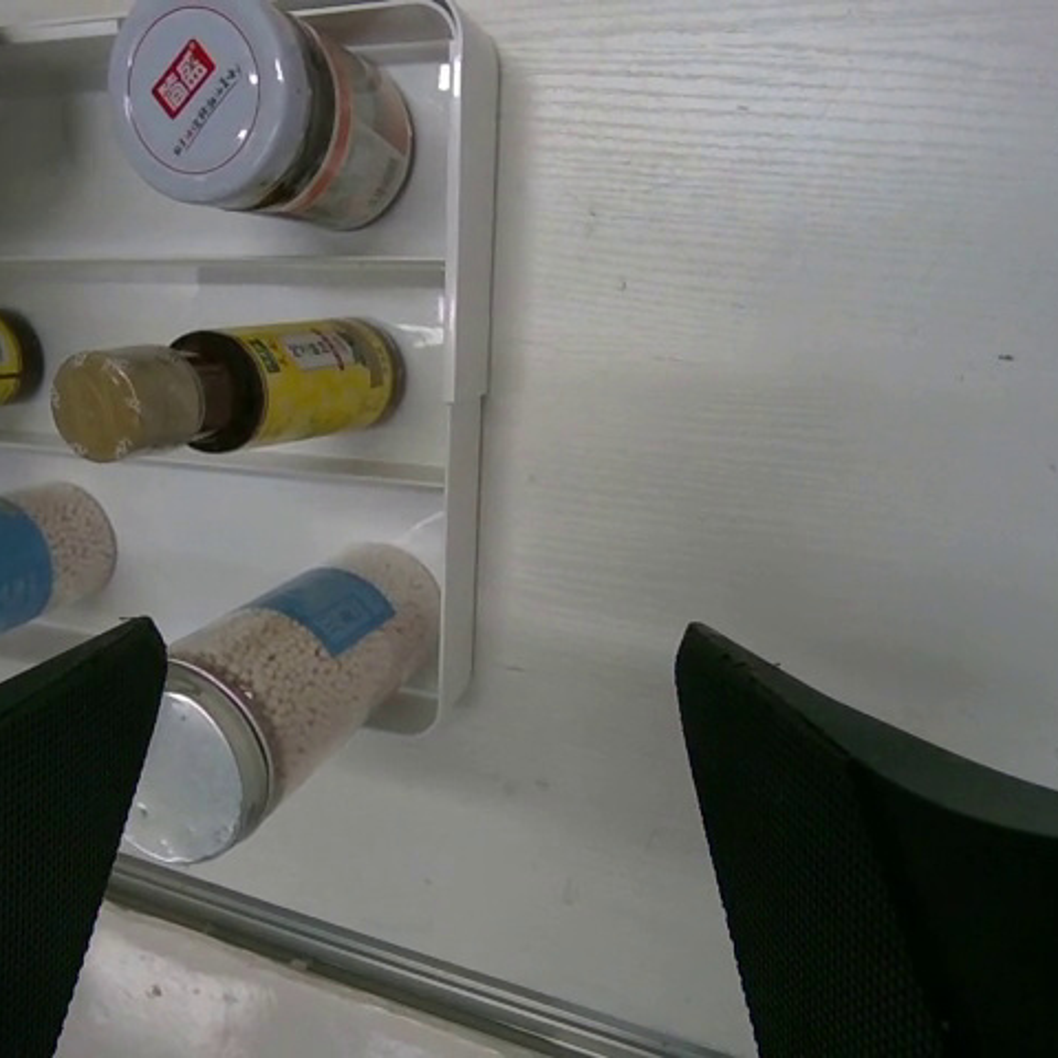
need distance the tray @ 45,230 to the brown jar @ 225,391
1: 211 millimeters
2: 108 millimeters
3: 413 millimeters
4: 810 millimeters
1: 211 millimeters

Judging by the image, how wide do you think the brown jar @ 225,391 is?
1: 17 millimeters
2: 34 millimeters
2: 34 millimeters

